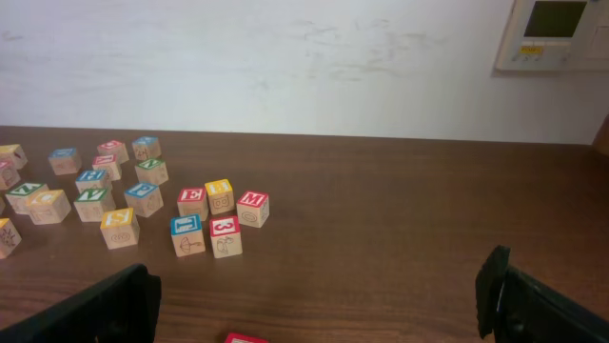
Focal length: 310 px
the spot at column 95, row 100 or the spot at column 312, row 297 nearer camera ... The spot at column 312, row 297.
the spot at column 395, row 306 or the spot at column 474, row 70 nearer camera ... The spot at column 395, row 306.
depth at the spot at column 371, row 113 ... 60.9 centimeters.
